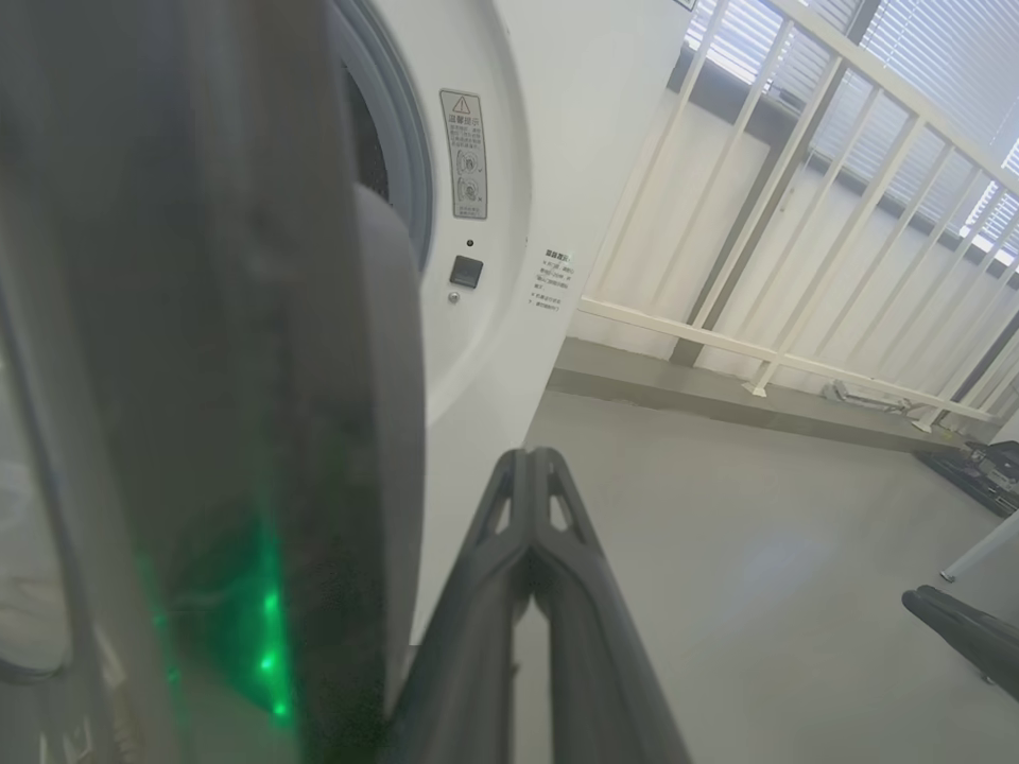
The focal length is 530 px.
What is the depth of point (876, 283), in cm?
149.6
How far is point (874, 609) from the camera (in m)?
0.99
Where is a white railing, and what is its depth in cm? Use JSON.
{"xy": [990, 316], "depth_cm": 165.9}
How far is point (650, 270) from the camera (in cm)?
139.3
